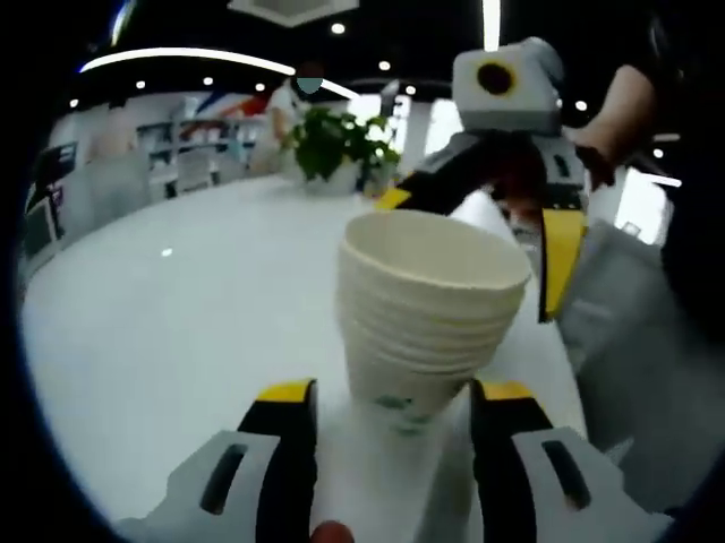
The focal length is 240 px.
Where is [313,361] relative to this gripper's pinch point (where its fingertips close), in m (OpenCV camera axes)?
(-0.054, 0.013, 0.045)

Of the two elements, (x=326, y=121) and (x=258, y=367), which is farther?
(x=326, y=121)

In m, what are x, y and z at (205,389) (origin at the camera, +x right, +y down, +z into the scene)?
(-0.129, 0.079, 0.121)

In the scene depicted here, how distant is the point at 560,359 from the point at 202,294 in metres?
0.392

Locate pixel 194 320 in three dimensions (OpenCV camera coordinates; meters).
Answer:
(-0.185, 0.041, 0.174)

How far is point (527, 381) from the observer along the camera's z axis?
170 mm

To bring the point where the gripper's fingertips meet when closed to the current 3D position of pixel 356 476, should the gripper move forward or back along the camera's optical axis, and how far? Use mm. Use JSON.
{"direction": "back", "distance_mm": 26}

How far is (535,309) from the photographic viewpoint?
0.276 metres

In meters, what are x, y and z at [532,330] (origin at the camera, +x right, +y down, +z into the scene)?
(0.166, 0.060, 0.235)

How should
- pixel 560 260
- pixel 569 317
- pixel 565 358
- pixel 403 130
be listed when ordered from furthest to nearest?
pixel 403 130, pixel 569 317, pixel 565 358, pixel 560 260

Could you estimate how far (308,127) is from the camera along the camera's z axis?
0.588 meters

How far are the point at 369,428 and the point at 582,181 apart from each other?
0.188 metres

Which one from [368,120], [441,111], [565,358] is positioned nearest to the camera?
[565,358]

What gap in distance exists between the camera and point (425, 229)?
0.114 meters

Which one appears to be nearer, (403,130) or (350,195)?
(350,195)

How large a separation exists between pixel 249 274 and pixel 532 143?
1.026 ft

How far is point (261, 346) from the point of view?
0.170 m

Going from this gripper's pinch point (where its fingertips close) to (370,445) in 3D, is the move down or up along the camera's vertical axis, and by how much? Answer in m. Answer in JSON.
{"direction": "down", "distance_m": 0.048}

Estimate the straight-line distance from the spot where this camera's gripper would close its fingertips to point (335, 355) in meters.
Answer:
0.067

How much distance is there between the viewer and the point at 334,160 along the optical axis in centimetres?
64.7

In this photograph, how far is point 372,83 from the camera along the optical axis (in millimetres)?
3873

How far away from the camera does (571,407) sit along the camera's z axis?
0.140 m

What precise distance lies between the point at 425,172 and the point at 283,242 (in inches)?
11.12

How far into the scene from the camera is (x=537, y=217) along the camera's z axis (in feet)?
0.528

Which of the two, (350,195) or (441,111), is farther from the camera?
(441,111)

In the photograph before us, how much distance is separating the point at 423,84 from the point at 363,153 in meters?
4.568

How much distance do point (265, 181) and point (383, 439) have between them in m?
1.163
